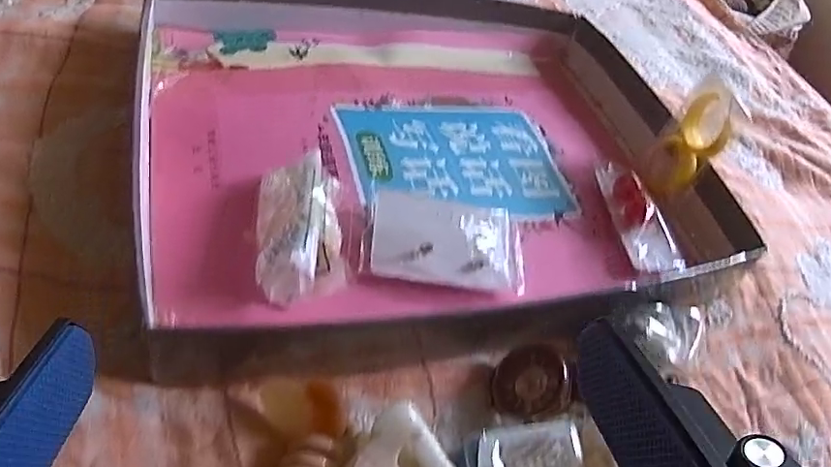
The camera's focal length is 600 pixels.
> For the box located at (254,72) to end up horizontally centred in the image, which way sideways does it need to move?
Options: right | left
right
> From the box located at (254,72), is the peach spiral clip down or up in the frame?
Options: down | up
down
> Please state whether the box located at (254,72) is down or up from the small packet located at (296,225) in the image frame.
Options: down | up
up
